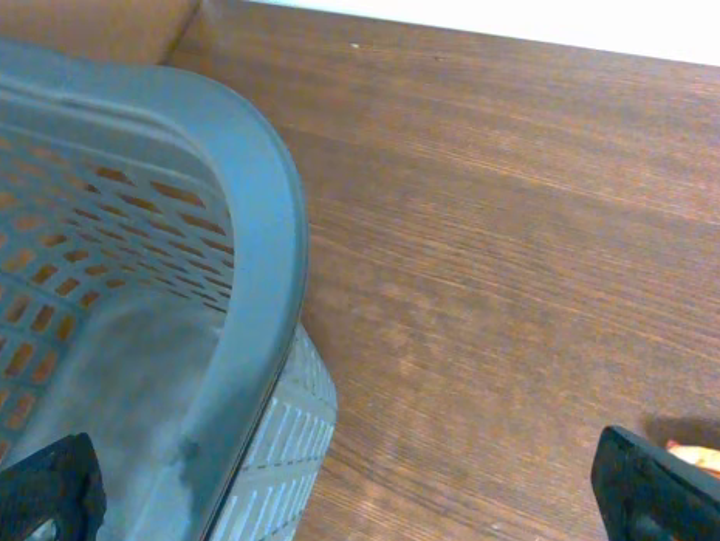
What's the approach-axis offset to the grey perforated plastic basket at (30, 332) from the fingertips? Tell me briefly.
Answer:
About 24.1cm.
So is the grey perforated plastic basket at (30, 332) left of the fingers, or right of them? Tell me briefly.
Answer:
Hmm, left.
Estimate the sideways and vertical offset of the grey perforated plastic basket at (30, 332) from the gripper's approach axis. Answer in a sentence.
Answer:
Go 23.6cm to the left and 12.4cm down.
